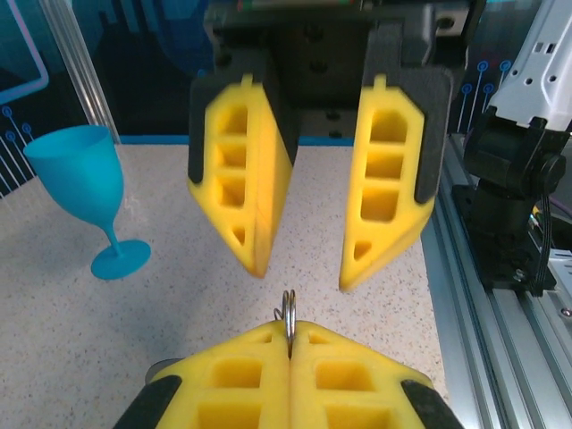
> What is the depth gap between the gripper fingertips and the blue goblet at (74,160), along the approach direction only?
0.246 m
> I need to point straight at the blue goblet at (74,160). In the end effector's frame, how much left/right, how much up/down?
Left 0.208 m and down 0.031 m
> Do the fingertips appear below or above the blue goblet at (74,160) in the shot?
Below
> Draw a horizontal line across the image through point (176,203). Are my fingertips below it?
Yes
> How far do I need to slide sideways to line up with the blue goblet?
Left 0.208 m
